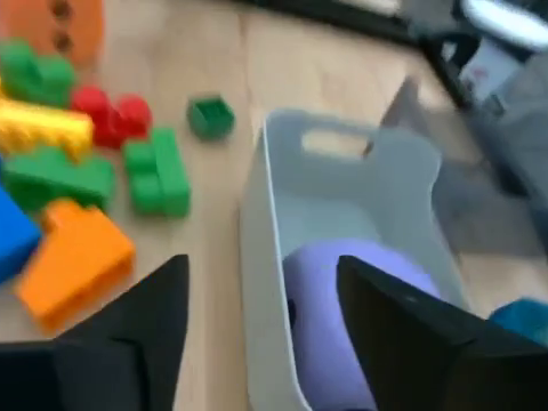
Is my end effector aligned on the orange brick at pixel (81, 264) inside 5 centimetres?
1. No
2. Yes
1

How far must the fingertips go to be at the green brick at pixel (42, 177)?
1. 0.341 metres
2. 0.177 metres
2

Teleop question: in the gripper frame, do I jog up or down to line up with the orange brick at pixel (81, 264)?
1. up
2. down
2

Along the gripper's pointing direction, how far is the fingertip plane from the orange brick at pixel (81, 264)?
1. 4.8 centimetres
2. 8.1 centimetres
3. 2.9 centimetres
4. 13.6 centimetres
2

